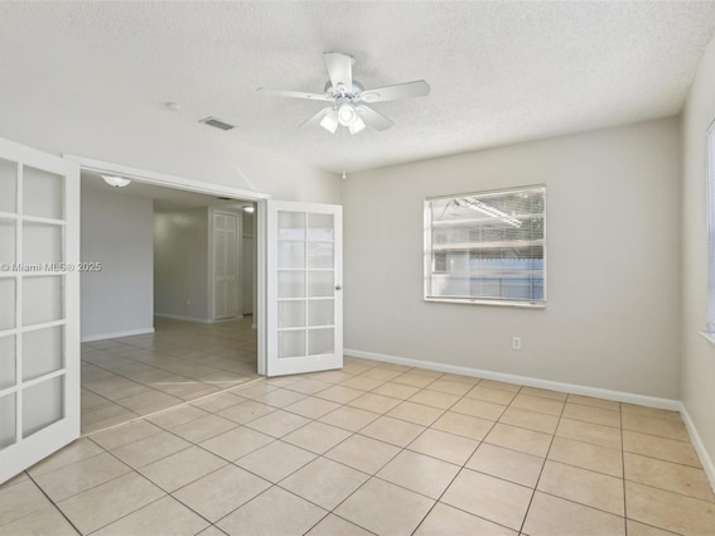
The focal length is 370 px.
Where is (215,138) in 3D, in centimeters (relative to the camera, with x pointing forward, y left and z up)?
(355, 141, 128)

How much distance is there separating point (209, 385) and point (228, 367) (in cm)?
66

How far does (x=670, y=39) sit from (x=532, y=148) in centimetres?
170

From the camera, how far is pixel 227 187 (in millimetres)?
3640

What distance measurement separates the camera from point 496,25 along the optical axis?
200cm

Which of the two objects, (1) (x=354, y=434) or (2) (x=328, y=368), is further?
(2) (x=328, y=368)

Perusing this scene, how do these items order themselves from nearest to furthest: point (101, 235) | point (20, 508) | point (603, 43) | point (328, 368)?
point (20, 508), point (603, 43), point (328, 368), point (101, 235)

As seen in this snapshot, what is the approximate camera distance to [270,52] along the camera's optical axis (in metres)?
2.19

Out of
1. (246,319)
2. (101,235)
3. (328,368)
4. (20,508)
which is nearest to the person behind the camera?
(20,508)

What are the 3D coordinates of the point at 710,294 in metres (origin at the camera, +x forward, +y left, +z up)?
(2.35, -2.17, -0.16)

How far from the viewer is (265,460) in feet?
7.75

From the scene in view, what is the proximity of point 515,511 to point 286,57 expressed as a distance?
2.87 m

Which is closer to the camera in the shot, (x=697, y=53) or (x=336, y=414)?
(x=697, y=53)

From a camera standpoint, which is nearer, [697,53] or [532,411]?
[697,53]

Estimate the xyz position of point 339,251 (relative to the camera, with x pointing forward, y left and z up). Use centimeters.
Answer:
(453, 23, 20)

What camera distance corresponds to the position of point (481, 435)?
2776 millimetres

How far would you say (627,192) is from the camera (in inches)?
135

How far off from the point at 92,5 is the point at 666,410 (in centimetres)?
496

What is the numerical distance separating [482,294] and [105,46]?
3.91 metres

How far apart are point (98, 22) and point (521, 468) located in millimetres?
3537

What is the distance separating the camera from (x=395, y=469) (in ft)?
7.52

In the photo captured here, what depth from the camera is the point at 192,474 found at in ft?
7.18

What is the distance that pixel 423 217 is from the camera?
4541mm
